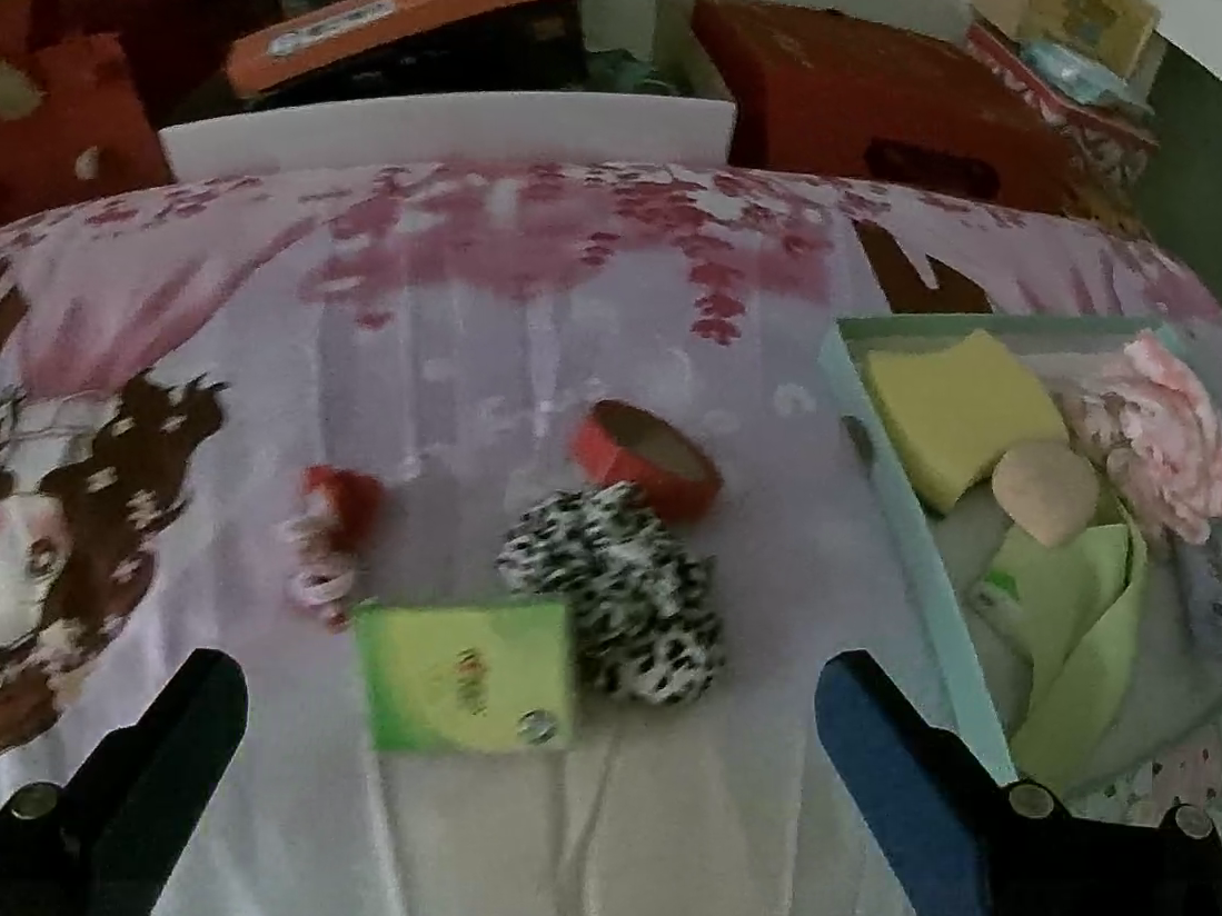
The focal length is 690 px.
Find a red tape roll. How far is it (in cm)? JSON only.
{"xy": [647, 455], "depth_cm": 23.5}
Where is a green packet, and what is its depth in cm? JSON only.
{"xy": [469, 677], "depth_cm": 19.0}
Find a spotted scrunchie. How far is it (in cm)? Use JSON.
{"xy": [619, 588], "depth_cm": 20.4}
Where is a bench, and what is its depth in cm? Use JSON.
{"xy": [530, 866], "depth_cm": 18.3}
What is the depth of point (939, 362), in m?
0.27
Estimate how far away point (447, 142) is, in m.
0.42
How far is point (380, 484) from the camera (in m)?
0.25
